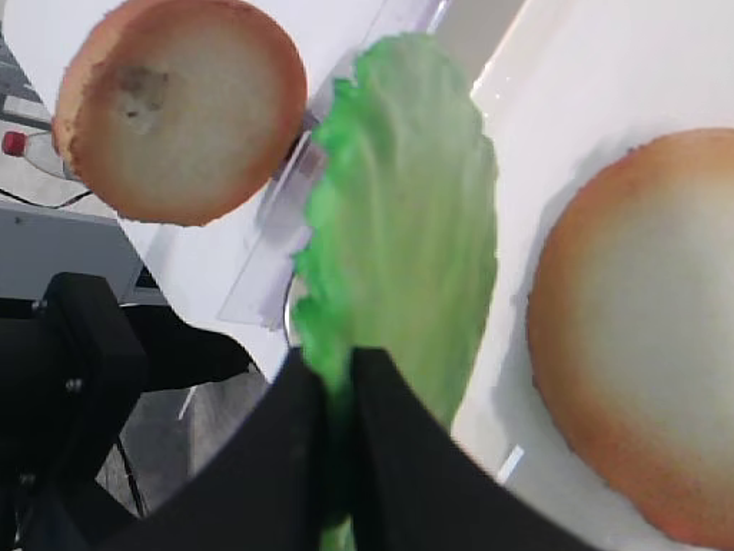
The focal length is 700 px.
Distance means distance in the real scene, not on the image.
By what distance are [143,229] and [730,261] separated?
306 millimetres

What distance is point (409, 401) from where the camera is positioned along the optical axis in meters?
0.098

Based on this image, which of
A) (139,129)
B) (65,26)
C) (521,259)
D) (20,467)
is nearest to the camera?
(521,259)

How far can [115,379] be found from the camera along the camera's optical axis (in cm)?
38.9

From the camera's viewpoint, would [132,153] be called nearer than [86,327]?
Yes

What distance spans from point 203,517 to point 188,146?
21.6cm

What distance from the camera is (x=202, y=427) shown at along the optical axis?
5.984ft

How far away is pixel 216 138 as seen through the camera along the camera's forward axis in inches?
10.71

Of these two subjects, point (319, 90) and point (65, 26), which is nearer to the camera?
point (319, 90)

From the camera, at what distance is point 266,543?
64 millimetres

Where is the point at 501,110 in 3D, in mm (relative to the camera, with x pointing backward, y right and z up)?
(-238, 46, 56)

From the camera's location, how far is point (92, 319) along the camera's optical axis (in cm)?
40.4

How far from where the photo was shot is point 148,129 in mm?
252

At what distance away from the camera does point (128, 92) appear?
0.241 meters

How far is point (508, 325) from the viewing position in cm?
22.8

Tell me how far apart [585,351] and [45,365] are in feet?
1.024

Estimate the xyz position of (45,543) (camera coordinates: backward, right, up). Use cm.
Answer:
(-40.5, -18.6, -15.4)

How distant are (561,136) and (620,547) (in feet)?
0.395

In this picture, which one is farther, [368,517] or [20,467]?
[20,467]

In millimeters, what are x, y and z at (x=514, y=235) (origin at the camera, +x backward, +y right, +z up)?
(-230, 48, 13)

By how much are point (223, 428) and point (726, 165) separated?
170.3 centimetres

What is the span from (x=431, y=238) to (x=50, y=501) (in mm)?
357

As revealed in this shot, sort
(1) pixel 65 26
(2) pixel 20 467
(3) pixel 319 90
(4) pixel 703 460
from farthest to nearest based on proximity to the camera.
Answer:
1. (1) pixel 65 26
2. (2) pixel 20 467
3. (3) pixel 319 90
4. (4) pixel 703 460
